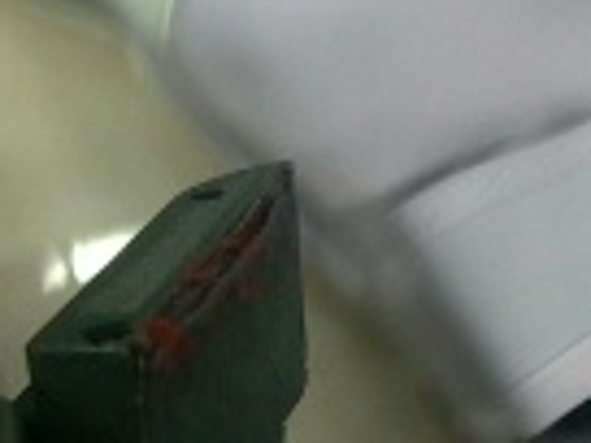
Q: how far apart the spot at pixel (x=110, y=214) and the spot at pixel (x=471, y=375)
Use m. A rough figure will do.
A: 0.12
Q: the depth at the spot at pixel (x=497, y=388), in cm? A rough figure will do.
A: 8
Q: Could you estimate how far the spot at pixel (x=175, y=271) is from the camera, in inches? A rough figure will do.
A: 3
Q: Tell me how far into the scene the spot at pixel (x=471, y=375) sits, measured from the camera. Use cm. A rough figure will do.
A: 9
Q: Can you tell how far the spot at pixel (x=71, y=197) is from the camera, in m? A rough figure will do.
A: 0.19
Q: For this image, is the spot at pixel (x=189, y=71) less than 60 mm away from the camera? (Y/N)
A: N
